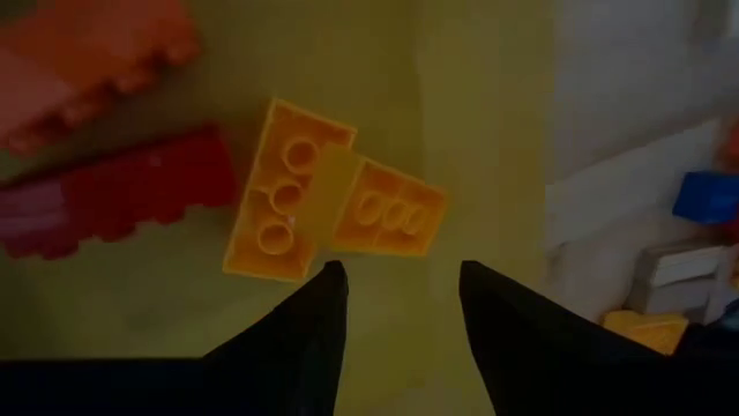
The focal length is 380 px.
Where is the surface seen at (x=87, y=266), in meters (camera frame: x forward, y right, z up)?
(0.139, -0.107, -0.021)

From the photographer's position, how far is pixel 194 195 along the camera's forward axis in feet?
0.404

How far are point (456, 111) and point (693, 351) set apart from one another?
0.306 metres

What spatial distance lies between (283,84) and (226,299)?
96 mm

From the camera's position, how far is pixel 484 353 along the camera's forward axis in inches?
3.44

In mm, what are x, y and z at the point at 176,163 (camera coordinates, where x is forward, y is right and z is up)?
(117, -62, 15)

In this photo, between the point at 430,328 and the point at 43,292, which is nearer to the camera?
the point at 43,292

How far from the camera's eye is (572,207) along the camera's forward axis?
9.17 inches

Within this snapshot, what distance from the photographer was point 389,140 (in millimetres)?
171

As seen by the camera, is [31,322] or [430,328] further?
[430,328]

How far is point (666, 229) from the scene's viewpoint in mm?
279

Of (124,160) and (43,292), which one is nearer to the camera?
(124,160)

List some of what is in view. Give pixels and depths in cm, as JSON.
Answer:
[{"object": "red brick", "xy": [117, 197], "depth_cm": 11.4}]

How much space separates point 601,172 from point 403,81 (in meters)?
0.150

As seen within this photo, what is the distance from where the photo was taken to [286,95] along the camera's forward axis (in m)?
0.147

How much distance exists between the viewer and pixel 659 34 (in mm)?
208

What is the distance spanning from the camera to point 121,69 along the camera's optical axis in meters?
0.100

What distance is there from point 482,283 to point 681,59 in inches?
9.22
